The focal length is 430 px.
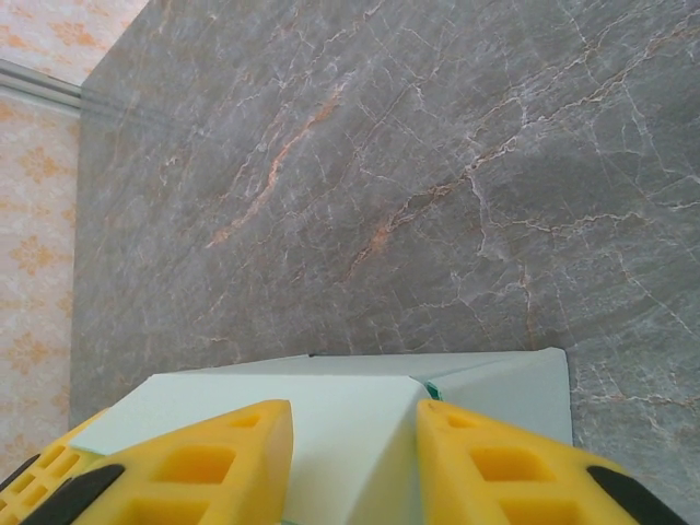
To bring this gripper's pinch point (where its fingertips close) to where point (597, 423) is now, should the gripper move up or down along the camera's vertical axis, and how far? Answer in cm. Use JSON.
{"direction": "down", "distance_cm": 2.9}

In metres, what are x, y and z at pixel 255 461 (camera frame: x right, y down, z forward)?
(-0.015, 0.031, 0.065)

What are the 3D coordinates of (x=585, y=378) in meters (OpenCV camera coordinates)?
(0.092, 0.048, 0.169)

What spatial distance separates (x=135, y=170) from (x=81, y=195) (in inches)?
7.29

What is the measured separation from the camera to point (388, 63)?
249 mm

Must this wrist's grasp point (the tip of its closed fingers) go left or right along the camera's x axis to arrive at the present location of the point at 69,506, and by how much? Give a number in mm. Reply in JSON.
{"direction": "left", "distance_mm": 37}

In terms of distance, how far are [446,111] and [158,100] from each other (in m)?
0.362

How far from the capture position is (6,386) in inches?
23.16

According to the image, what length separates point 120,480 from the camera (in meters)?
0.060

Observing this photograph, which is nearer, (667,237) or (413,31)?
(667,237)

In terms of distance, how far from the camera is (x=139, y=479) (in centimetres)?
6.1

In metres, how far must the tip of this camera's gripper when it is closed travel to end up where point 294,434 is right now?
0.017

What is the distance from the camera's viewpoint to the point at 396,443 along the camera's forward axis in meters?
0.088

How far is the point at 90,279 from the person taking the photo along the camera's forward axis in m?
0.551

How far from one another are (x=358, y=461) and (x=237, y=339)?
0.844ft

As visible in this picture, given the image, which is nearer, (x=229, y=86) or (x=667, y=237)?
(x=667, y=237)

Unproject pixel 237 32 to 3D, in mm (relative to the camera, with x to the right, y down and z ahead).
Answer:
(-99, -192, 360)

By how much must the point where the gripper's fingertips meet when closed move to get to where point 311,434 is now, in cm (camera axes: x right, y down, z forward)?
(-1.0, 0.5, 0.5)

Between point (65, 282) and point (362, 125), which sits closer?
point (362, 125)

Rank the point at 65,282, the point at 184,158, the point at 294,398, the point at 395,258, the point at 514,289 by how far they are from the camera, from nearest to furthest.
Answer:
the point at 294,398
the point at 514,289
the point at 395,258
the point at 184,158
the point at 65,282

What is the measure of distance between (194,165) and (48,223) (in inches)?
16.40

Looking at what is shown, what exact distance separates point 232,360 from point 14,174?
21.59 inches

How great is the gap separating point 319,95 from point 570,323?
0.684 feet

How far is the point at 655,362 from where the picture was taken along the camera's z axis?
6.09 inches

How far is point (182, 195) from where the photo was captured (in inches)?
15.87

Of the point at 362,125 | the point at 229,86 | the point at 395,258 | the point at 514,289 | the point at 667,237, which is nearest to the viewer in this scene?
the point at 667,237

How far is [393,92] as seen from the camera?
0.804 ft
